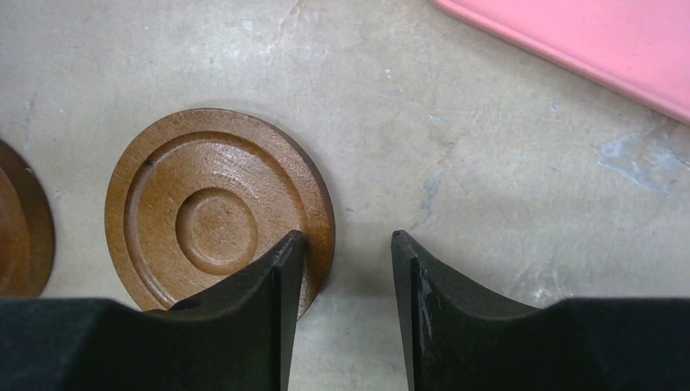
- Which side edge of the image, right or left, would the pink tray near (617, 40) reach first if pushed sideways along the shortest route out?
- Right
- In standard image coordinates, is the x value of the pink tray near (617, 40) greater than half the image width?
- Yes
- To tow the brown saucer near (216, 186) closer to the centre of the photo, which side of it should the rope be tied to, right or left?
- Right
